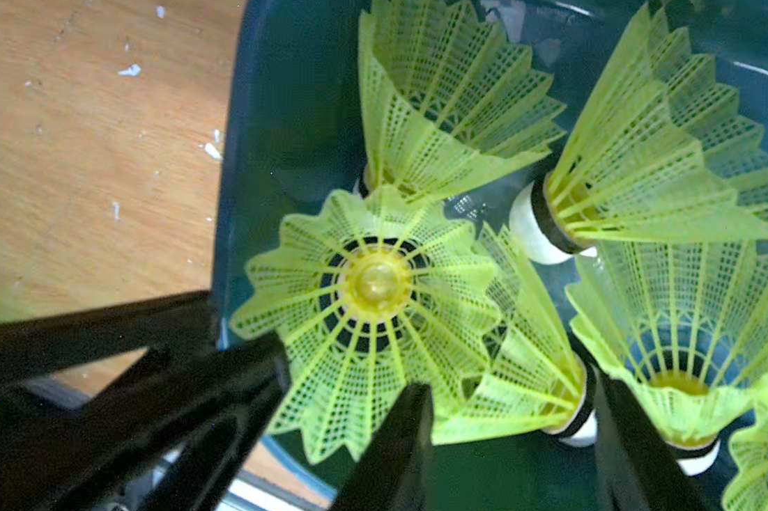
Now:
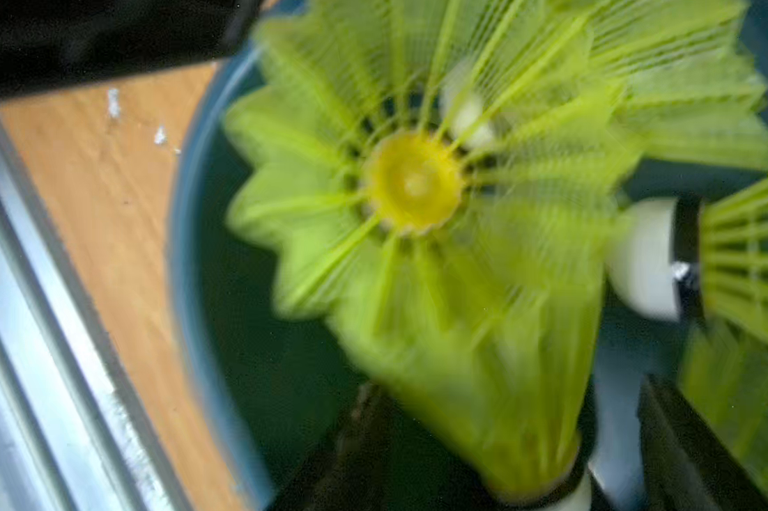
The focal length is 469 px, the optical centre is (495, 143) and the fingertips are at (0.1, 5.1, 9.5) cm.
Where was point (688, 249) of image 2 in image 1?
[546, 218]
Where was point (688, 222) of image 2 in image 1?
[539, 199]
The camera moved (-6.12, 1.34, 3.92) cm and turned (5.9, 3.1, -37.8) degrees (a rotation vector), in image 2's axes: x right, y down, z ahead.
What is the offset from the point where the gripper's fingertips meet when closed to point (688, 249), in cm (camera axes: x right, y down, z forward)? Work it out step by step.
Match in image 1: (546, 218)
Lens distortion: small
Without the rotation = (546, 218) rotated by (-5.9, -3.1, 37.8) degrees = (450, 273)
Shift in x = 450 - 688 = -238 px
Pixels from centre = 450 - 495 = -45 px
Depth = (focal length * move right - pixels from centre * move ahead) / shift = (469 * (-6.12) - (-45) * 3.92) / (-238) = (-2870.28 - (-176.4)) / (-238) = -2693.88 / (-238) = 11.3 cm
Right of the camera ≈ 4.7 cm
Down from the camera ≈ 2.4 cm
Offset = (right, down, depth) - fingertips = (4.7, 2.4, 11.3) - (0.1, 5.1, 9.5) = (4.6, -2.7, 1.8) cm
If I closed now, would that point be between the fingertips? no
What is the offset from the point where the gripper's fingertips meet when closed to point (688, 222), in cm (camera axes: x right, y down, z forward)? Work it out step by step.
Match in image 1: (539, 199)
Lens distortion: small
Without the rotation = (539, 199) rotated by (-5.9, -3.1, 37.8) degrees = (456, 253)
Shift in x = 456 - 688 = -232 px
Pixels from centre = 456 - 495 = -39 px
Depth = (focal length * move right - pixels from centre * move ahead) / shift = (469 * (-6.12) - (-39) * 3.92) / (-232) = (-2870.28 - (-152.88)) / (-232) = -2717.4 / (-232) = 11.7 cm
Right of the camera ≈ 4.8 cm
Down from the camera ≈ 1.8 cm
Offset = (right, down, depth) - fingertips = (4.8, 1.8, 11.7) - (0.1, 5.1, 9.5) = (4.7, -3.3, 2.2) cm
If I closed now, would that point be between the fingertips? no
